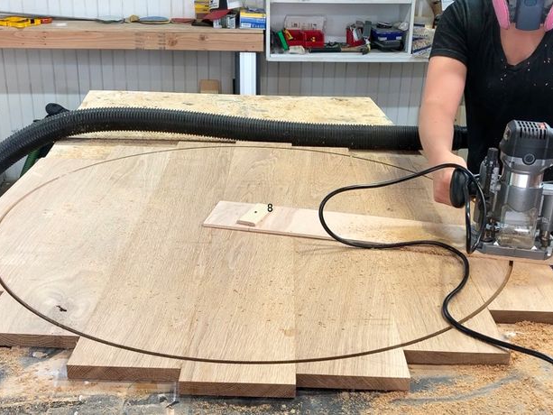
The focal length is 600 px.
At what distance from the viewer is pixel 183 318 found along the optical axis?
3.18ft

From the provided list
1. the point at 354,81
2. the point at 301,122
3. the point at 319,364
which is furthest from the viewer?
the point at 354,81

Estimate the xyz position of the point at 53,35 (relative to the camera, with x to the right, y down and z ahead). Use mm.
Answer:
(-1208, -931, 3233)

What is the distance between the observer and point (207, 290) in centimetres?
105

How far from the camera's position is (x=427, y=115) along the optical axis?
150cm

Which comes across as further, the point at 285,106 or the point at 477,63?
the point at 285,106

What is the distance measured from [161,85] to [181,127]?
6.92 feet

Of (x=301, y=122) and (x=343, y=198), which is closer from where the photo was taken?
(x=343, y=198)

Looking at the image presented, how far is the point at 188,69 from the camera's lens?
3.85 metres

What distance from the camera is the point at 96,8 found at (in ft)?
11.9

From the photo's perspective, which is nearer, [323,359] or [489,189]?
[323,359]

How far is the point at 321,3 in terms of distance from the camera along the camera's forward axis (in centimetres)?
347

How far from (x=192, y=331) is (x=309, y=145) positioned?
3.50 feet

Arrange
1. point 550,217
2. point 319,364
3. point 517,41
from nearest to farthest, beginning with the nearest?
1. point 319,364
2. point 550,217
3. point 517,41

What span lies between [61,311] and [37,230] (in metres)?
0.35

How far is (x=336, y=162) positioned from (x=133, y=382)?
102 centimetres

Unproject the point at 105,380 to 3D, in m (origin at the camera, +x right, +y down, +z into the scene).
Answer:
(-0.25, 0.25, 0.87)

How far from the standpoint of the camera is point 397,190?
60.6 inches

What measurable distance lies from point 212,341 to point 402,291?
1.19ft

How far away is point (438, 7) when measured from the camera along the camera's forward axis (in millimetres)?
3585

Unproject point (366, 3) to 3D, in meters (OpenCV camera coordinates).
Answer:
(0.52, -1.18, 3.45)

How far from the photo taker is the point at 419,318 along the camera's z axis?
0.99 m

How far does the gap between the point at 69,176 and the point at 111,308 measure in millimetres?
674
